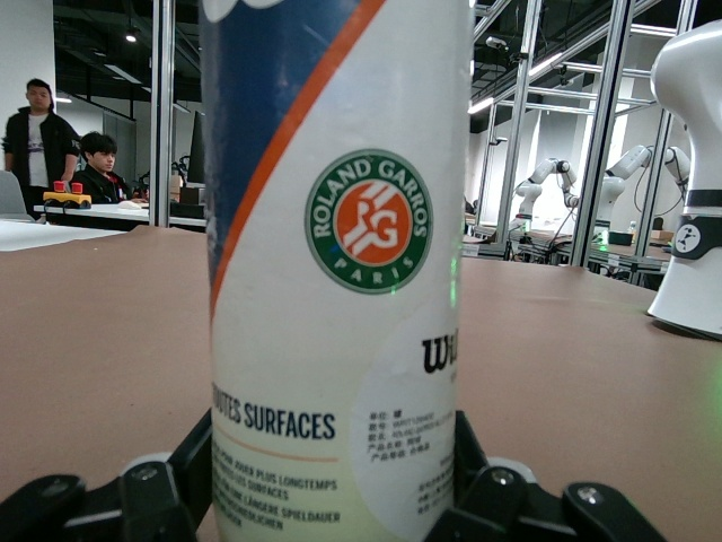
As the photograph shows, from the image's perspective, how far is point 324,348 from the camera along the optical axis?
97 mm

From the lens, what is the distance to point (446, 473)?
0.12 m

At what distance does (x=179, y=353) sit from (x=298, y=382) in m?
0.27

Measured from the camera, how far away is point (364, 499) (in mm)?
102

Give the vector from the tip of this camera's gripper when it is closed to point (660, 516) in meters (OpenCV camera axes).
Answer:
(0.146, 0.048, 0.035)

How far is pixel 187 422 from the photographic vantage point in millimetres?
240

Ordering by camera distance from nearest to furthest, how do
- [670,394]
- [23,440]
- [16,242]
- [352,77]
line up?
1. [352,77]
2. [23,440]
3. [670,394]
4. [16,242]

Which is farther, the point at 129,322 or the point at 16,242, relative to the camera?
the point at 16,242

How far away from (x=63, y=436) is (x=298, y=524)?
0.18 meters

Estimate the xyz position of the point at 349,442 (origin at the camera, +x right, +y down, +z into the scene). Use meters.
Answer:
(-0.004, 0.038, 0.100)

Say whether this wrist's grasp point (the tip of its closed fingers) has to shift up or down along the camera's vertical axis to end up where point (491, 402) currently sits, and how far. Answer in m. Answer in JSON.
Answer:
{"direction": "down", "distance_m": 0.026}

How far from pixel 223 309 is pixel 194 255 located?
763 mm

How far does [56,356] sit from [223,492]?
0.888 feet

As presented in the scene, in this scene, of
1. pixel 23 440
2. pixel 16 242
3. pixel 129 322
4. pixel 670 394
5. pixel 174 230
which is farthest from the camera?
pixel 174 230

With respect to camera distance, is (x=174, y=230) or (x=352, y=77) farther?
(x=174, y=230)

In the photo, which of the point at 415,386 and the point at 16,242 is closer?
the point at 415,386

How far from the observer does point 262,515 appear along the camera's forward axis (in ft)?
0.34

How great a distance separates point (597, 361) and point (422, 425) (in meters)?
0.38

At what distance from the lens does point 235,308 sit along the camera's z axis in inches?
3.99

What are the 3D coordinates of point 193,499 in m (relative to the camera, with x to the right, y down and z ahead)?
(-0.048, 0.062, 0.121)

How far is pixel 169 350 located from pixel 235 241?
279mm

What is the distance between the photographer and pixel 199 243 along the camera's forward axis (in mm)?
973

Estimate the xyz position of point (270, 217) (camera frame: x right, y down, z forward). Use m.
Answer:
(-0.020, -0.013, 0.095)

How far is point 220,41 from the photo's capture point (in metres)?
0.10

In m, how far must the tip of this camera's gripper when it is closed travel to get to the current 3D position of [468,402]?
0.16

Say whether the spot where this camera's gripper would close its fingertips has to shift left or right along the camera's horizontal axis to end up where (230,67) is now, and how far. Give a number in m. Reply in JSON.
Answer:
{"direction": "left", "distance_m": 0.019}

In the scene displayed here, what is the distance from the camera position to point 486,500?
0.328 ft
